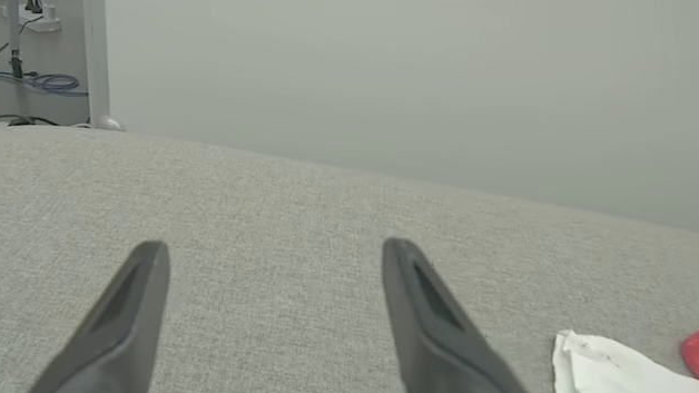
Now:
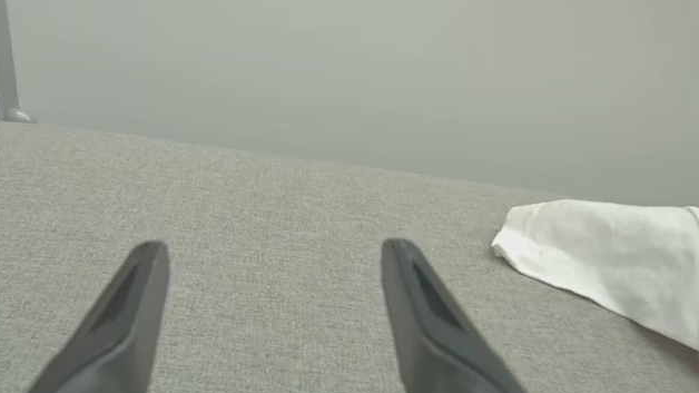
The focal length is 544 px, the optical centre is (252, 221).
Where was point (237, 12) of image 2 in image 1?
[327, 29]
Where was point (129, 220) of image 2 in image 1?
[231, 231]
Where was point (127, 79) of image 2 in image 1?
[214, 91]
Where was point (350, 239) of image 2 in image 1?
[446, 261]
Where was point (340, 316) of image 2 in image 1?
hidden
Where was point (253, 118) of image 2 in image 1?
[335, 133]
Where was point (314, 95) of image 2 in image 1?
[398, 112]
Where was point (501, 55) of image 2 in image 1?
[597, 77]
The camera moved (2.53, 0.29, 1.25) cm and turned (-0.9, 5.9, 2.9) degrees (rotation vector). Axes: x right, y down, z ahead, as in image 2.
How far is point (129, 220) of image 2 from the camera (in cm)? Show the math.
Same point in image 1: (231, 231)
Lens distortion: small
With the camera's turn undone = (231, 231) rotated by (0.9, -5.9, -2.9) degrees = (175, 225)
Shift in x = 175 - 129 = 46 px
Pixels from centre = 175 - 252 = -77 px
Depth = (focal length * move right - pixels from centre * move ahead) / shift = (544 * 2.53 - (-77) * 1.25) / 46 = (1376.32 - (-96.25)) / 46 = 1472.57 / 46 = 32.0 cm
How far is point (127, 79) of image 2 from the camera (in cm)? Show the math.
Same point in image 1: (214, 91)
Lens distortion: small
With the camera's turn undone = (214, 91) rotated by (0.9, -5.9, -2.9) degrees = (150, 84)
Shift in x = 150 - 127 = 23 px
Pixels from centre = 150 - 252 = -102 px
Depth = (focal length * move right - pixels from centre * move ahead) / shift = (544 * 2.53 - (-102) * 1.25) / 23 = (1376.32 - (-127.5)) / 23 = 1503.82 / 23 = 65.4 cm
